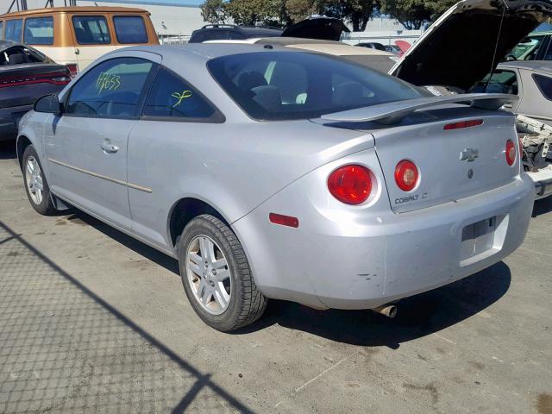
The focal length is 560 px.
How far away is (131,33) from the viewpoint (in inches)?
448

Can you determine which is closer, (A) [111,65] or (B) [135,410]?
(B) [135,410]

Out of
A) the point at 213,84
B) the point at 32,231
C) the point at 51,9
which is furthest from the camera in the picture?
the point at 51,9

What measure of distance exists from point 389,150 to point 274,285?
2.94 feet

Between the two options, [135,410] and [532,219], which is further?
[532,219]

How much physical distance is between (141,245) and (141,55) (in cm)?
165

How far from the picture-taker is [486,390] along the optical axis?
2.81 m

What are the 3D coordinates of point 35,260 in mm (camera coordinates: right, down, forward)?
(-1914, 429, 4465)

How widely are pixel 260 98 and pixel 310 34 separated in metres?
7.18

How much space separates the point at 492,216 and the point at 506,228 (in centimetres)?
18

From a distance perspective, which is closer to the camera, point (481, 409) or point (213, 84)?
point (481, 409)

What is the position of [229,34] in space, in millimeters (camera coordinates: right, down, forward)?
(-806, -3006, 9789)

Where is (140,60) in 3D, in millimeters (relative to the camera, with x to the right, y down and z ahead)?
(-954, -1027, 3938)

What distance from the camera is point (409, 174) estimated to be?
8.90 ft

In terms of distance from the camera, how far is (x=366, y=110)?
9.03 ft

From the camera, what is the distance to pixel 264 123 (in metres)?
2.99

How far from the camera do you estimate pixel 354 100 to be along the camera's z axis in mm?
3383

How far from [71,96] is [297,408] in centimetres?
326

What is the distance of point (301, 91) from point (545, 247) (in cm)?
275

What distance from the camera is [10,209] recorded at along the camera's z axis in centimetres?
582

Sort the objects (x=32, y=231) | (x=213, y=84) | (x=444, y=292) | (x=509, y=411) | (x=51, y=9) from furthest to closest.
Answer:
(x=51, y=9)
(x=32, y=231)
(x=444, y=292)
(x=213, y=84)
(x=509, y=411)

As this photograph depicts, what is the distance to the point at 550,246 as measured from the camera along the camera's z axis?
482 cm

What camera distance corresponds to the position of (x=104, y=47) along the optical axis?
10.9 m
